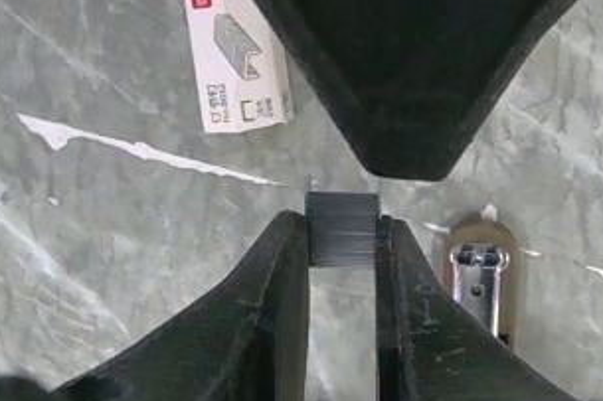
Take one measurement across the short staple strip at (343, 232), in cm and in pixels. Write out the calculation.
True size ~ 1.2 cm
Edges: (343, 192), (343, 267)
Size in the image = 267 - 192 = 75 px
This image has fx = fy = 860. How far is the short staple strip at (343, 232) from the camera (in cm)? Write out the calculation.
Depth = focal length * true size / size in the image = 860 * 1.2 / 75 = 13.8 cm
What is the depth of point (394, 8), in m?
0.10
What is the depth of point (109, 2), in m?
0.30
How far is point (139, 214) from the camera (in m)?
0.32
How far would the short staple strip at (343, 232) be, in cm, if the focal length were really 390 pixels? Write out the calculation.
Depth = focal length * true size / size in the image = 390 * 1.2 / 75 = 6.2 cm
